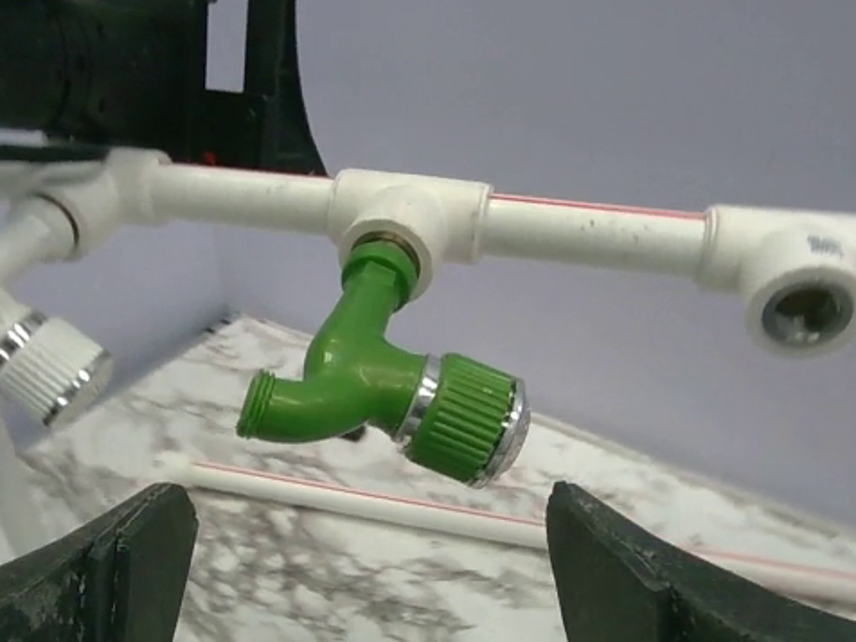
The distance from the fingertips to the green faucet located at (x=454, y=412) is 6 centimeters.
